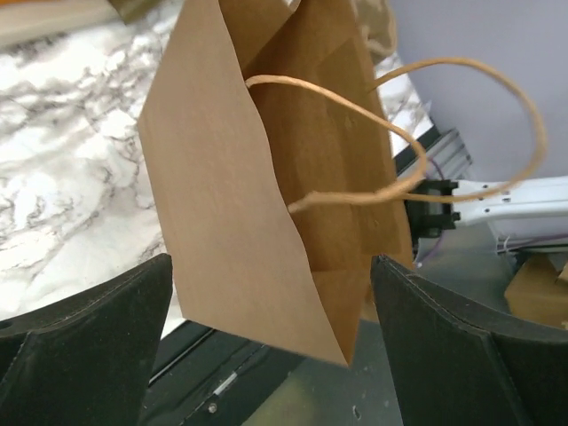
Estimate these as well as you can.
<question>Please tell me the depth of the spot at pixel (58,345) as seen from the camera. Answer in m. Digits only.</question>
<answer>0.07</answer>
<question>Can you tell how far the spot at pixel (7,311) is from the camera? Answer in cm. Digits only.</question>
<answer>36</answer>
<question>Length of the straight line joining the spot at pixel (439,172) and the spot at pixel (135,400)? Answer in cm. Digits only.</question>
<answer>74</answer>
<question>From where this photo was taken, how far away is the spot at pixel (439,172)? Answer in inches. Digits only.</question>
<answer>29</answer>
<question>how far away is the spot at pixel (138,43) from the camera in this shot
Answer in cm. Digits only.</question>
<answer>46</answer>
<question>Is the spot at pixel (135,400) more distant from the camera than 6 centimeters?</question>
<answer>Yes.</answer>
